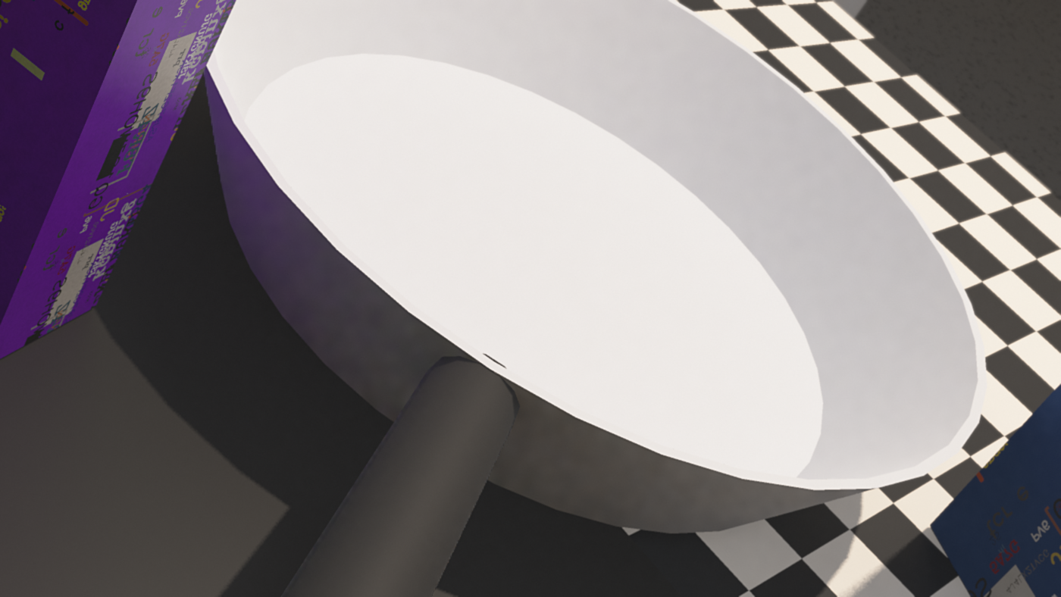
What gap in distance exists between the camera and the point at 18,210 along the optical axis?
1.058 feet

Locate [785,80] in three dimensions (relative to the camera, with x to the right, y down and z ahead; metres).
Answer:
(0.084, -0.072, 0.548)

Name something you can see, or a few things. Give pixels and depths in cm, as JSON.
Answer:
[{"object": "pan", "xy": [580, 270], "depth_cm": 47.8}]

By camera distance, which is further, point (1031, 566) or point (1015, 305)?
point (1015, 305)

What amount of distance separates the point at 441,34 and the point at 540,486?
19.2cm

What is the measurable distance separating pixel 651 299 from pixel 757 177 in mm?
80

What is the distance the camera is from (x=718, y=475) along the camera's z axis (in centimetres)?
36.5

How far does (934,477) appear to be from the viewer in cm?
50.0

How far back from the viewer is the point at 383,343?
36.9cm

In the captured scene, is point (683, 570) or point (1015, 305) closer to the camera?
point (683, 570)

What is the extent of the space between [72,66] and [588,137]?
260 mm

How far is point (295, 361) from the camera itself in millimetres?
394

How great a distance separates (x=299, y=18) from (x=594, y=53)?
110 millimetres

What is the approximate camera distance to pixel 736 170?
546 millimetres

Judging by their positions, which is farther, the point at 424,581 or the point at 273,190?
the point at 273,190

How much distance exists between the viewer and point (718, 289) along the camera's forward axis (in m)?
0.51

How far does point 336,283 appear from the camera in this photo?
366mm

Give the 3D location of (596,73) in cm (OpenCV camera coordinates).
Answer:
(2.2, -7.5, 55.0)
